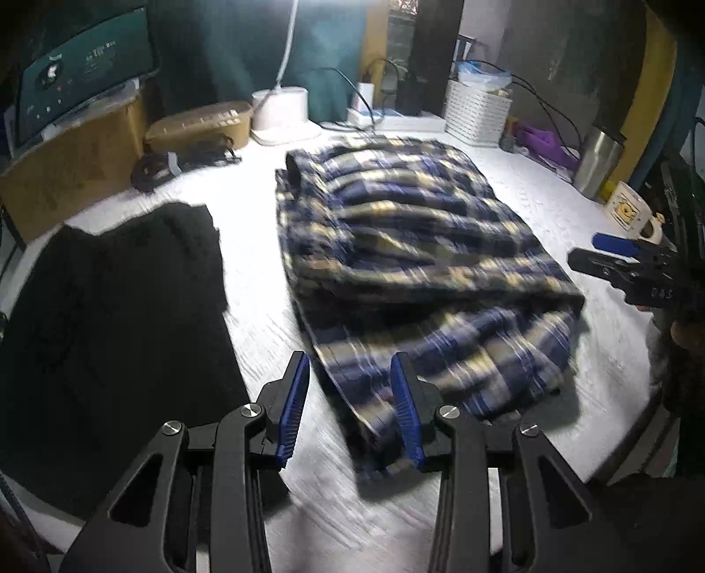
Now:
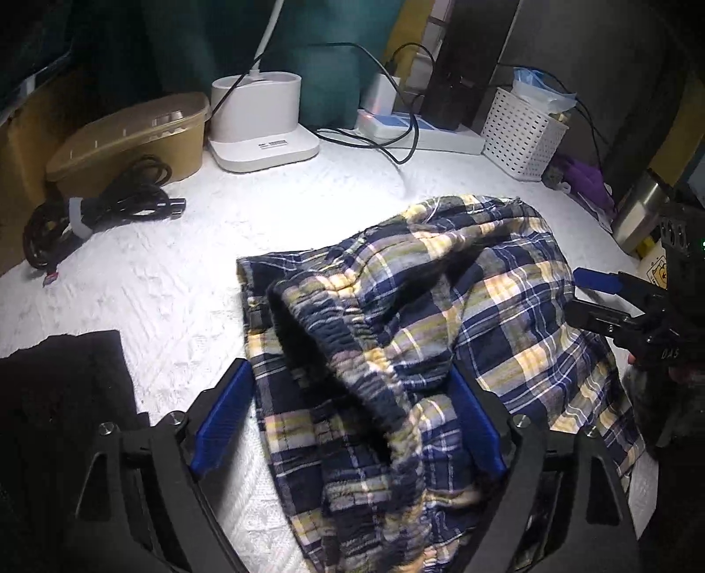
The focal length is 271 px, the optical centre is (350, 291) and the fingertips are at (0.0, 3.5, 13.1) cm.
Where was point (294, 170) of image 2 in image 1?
[305, 144]
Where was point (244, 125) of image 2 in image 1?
[274, 120]
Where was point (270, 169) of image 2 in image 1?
[291, 143]
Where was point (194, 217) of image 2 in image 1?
[247, 166]
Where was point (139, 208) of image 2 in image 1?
[215, 160]
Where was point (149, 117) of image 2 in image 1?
[216, 113]
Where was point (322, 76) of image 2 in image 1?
[320, 88]
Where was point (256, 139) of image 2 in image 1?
[281, 128]
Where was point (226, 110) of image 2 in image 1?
[262, 111]
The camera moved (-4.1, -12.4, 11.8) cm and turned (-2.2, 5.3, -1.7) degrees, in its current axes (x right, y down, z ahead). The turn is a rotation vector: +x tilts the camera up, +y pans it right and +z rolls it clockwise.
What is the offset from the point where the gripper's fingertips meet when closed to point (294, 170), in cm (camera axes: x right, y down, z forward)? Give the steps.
Same point in image 1: (305, 144)
Lens distortion: too large to triangulate
Estimated depth ~ 21.7 cm
Right of the camera ~ -4.9 cm
Down from the camera ~ -10.5 cm
From the fingertips = (right, down, depth) - fingertips = (-4.9, -10.5, 21.7) - (0.0, 3.5, 13.1) = (-4.9, -14.0, 8.6) cm
Between the fingers? no
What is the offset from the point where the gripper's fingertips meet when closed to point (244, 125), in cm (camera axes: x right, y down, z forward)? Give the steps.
Same point in image 1: (274, 120)
Lens distortion: too large to triangulate
Estimated depth ~ 20.6 cm
Right of the camera ~ -10.0 cm
Down from the camera ~ -15.5 cm
From the fingertips = (right, down, depth) - fingertips = (-10.0, -15.5, 20.6) - (0.0, 3.5, 13.1) = (-10.0, -19.0, 7.5) cm
Between the fingers? no
